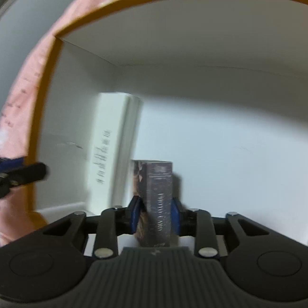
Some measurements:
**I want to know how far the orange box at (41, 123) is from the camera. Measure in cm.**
~14.4 cm

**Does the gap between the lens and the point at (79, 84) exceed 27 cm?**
no

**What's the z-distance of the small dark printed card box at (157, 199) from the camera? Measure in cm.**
~12.5 cm

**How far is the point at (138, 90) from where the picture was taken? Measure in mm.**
~210 mm

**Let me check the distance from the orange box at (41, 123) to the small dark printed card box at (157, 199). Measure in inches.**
~5.0 in

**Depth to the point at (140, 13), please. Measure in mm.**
~107 mm

